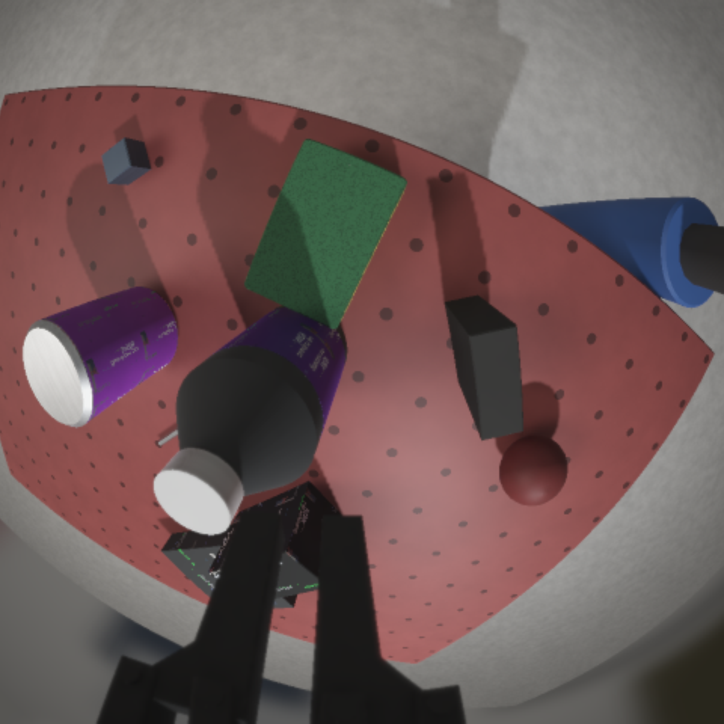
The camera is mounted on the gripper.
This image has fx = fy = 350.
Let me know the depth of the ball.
Roughly 210 mm
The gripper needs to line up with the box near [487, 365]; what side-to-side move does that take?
Right by 80 mm
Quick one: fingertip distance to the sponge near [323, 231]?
Roughly 155 mm
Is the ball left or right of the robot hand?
Right
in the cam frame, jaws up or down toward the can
Up
